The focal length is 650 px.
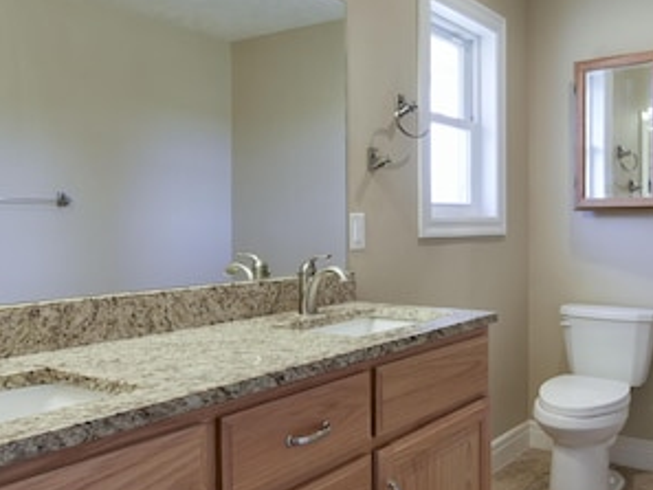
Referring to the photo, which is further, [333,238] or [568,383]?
[568,383]

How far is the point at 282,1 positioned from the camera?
1.95 meters

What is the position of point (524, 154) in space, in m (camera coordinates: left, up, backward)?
(-0.96, 0.44, -3.04)

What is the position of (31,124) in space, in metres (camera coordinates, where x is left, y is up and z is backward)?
(0.59, 0.25, -1.51)

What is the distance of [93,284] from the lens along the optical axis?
158cm

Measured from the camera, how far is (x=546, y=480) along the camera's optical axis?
8.81ft

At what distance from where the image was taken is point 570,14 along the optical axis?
2.91 m

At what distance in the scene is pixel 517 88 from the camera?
2977 mm

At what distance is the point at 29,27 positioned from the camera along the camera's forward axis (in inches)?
59.4

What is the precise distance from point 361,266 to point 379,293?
0.13m

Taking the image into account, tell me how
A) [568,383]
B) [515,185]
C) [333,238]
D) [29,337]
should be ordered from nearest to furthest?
[29,337] < [333,238] < [568,383] < [515,185]

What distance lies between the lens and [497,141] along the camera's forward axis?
112 inches

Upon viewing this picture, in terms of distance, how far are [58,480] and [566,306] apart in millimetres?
2355

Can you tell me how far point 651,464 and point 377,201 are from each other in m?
1.76

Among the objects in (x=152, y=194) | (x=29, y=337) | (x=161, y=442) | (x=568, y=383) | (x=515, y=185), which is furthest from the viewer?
(x=515, y=185)

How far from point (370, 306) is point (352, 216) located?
304mm

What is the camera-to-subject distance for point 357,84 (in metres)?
2.16

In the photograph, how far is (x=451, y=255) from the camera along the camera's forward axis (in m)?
2.58

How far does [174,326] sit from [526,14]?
2.30 meters

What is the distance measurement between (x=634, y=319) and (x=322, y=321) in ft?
4.76

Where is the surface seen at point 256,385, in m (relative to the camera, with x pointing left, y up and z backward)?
(0.11, -0.23, -1.12)

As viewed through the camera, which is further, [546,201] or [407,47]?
[546,201]

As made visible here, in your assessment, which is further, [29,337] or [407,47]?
[407,47]
